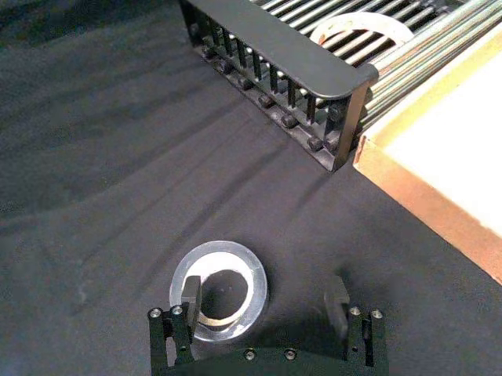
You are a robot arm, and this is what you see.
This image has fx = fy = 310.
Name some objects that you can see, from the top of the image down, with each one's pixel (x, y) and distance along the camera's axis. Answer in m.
white ring: [399, 33]; 0.283 m
black metal rack: [359, 88]; 0.167 m
cardboard box: [438, 153]; 0.233 m
white ring: [207, 259]; 0.194 m

